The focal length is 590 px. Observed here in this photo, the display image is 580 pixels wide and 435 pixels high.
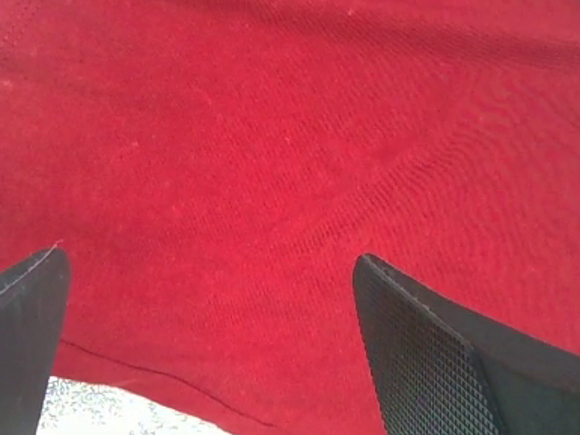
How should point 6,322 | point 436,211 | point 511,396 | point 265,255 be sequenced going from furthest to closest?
point 436,211
point 265,255
point 6,322
point 511,396

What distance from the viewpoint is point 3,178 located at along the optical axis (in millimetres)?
217

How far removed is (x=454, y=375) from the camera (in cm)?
9.3

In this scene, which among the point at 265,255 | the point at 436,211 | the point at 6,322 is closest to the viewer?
the point at 6,322

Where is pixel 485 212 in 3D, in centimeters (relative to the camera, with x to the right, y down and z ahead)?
(9.5, -0.3, 30.4)

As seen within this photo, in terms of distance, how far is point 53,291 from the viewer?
13.5 cm

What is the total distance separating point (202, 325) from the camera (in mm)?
254

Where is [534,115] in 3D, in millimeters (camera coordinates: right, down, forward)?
(120, -51, 309)

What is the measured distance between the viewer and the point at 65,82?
22.2 cm

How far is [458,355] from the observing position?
0.300 feet

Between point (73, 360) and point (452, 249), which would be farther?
point (452, 249)

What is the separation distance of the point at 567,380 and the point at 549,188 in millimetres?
260

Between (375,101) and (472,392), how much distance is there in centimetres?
20.3

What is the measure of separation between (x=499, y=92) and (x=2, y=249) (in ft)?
0.786

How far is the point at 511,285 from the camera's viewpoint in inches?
12.38

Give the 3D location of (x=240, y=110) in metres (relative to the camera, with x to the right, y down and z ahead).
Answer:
(-0.021, -0.046, 0.251)

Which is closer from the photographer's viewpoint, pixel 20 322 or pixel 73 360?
pixel 20 322

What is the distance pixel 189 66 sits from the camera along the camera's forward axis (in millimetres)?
240

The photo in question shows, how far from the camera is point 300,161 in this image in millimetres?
264

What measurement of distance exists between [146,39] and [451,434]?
0.630 ft

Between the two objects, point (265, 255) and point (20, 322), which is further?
point (265, 255)

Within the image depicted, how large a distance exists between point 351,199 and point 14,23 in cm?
16.2
